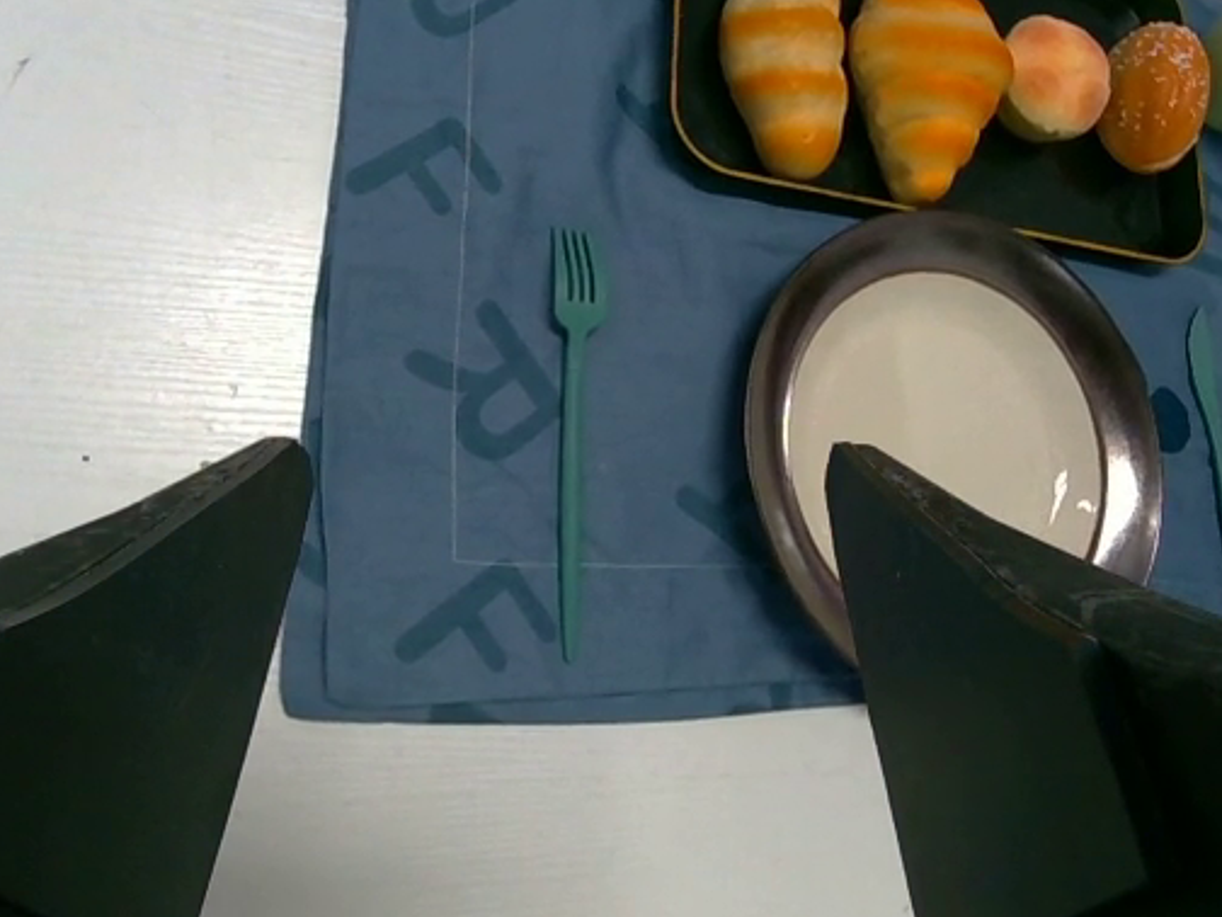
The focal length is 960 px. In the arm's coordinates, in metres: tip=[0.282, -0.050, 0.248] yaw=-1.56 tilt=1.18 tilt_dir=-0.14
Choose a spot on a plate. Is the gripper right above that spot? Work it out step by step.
Plate: pixel (932, 335)
Spot straight below the gripper: (374, 549)
Gap right in the picture ≈ 0.249 m
Gap up in the picture ≈ 0.104 m
Picture right, in the arm's axes = (cos(yaw), sin(yaw)) = (cos(-1.56), sin(-1.56)) = (0.011, -1.000)
Picture up, in the arm's axes = (-sin(yaw), cos(yaw)) = (1.000, 0.011)
Move = gap right * picture right + gap up * picture up = 0.249 * (0.011, -1.000) + 0.104 * (1.000, 0.011) = (0.107, -0.248) m
Goal = tip + move = (0.282, -0.050) + (0.107, -0.248) = (0.389, -0.298) m
Distance to move = sqrt(0.107^2 + (-0.248)^2) = 0.270 m
Lined up (within 0.02 m)? 0.270 >= 0.02, so no
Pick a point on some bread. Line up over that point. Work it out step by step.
Bread: pixel (779, 32)
Spot straight below the gripper: (374, 549)
Gap right in the picture ≈ 0.156 m
Gap up in the picture ≈ 0.228 m
Picture right, in the arm's axes = (cos(yaw), sin(yaw)) = (cos(-1.56), sin(-1.56)) = (0.011, -1.000)
Picture up, in the arm's axes = (-sin(yaw), cos(yaw)) = (1.000, 0.011)
Move = gap right * picture right + gap up * picture up = 0.156 * (0.011, -1.000) + 0.228 * (1.000, 0.011) = (0.230, -0.153) m
Goal = tip + move = (0.282, -0.050) + (0.230, -0.153) = (0.512, -0.203) m
Distance to move = sqrt(0.230^2 + (-0.153)^2) = 0.276 m
Lined up before moving (within 0.02 m)? 0.276 >= 0.02, so no
